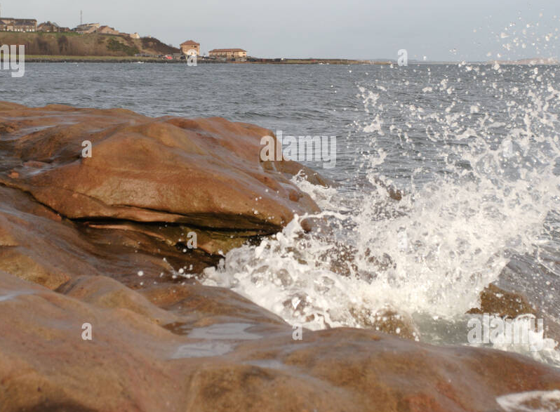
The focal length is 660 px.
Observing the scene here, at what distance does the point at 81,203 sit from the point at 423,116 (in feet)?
88.7

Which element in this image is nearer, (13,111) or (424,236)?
(424,236)

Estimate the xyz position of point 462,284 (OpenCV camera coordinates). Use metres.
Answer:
(2.43, 1.04, 8.68)

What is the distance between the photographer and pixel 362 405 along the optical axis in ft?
12.1

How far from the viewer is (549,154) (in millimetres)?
21321

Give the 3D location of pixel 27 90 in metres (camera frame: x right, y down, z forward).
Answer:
(-17.28, -7.88, 45.09)

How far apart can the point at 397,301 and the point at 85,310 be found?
473 centimetres

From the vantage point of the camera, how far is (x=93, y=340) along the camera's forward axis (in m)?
3.95

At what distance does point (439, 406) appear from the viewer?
3732 mm

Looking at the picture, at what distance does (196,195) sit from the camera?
8.81 meters

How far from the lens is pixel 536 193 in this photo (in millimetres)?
12901

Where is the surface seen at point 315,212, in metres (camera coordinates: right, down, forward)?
(0.57, 0.10, 10.58)

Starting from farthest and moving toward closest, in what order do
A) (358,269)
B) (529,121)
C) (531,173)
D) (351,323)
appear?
(529,121), (531,173), (358,269), (351,323)

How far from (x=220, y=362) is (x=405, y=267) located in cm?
531

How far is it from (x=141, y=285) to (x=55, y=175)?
9.22 feet

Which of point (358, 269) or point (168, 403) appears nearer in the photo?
point (168, 403)

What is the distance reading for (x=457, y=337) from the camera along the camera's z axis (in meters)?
7.63

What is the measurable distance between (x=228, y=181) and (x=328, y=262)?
1.79 meters

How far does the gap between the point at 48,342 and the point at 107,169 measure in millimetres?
5311

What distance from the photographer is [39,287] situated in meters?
4.86

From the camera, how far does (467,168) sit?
1884 cm

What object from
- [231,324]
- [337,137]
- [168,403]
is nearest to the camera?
[168,403]

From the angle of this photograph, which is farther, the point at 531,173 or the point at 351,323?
the point at 531,173
